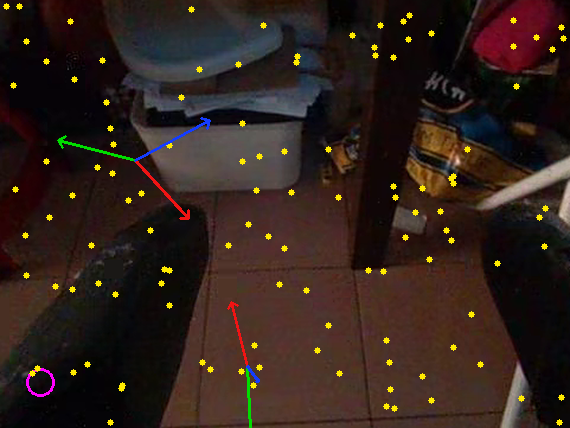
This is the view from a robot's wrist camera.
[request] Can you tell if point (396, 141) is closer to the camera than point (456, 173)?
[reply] Yes
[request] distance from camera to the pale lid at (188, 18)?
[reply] 87.2 centimeters
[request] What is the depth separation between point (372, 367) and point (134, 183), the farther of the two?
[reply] 21.6 centimeters
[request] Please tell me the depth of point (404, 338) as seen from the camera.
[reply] 80.5 centimeters
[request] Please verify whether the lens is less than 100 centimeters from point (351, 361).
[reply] Yes
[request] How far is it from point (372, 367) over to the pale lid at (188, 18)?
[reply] 68.7 centimeters
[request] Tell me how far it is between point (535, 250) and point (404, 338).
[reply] 77.2 centimeters
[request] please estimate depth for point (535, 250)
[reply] 7.7 centimeters
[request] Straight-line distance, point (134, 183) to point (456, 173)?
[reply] 63.0 centimeters
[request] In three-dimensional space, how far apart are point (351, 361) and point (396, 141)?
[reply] 37.8 centimeters
